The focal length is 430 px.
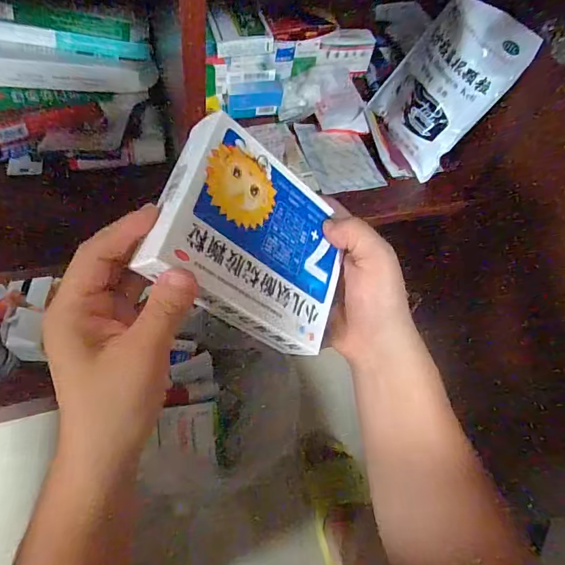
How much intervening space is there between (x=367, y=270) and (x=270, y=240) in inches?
2.67

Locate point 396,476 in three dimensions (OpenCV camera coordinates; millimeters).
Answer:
(79, 135, 308)

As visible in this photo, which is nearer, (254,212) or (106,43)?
(254,212)

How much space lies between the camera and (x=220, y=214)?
0.237 metres

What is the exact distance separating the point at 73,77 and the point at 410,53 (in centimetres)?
46.7

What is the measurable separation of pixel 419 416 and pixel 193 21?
1.737 ft

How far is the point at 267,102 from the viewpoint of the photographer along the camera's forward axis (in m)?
0.639

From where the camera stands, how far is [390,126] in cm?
66.7

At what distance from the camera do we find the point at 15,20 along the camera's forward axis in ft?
1.559

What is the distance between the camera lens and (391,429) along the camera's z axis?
305 mm

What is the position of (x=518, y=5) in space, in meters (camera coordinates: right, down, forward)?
(0.274, -0.322, 0.504)

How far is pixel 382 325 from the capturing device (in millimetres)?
291

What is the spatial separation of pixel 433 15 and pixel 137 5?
39.7 centimetres

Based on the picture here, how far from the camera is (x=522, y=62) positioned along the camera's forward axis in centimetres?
51.5

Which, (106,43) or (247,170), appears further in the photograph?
(106,43)

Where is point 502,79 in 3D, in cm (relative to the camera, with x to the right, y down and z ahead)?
(27.1, -25.1, 53.7)

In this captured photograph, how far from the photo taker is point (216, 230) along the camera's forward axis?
0.233 metres

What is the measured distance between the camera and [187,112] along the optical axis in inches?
22.70

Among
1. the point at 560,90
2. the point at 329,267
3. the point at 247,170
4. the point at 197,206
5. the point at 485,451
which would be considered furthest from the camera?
the point at 485,451

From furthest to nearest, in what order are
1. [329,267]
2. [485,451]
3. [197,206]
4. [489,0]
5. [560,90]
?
[485,451]
[489,0]
[560,90]
[329,267]
[197,206]

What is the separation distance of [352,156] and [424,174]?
0.352 feet

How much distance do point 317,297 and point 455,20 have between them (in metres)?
0.493

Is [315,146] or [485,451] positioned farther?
[485,451]
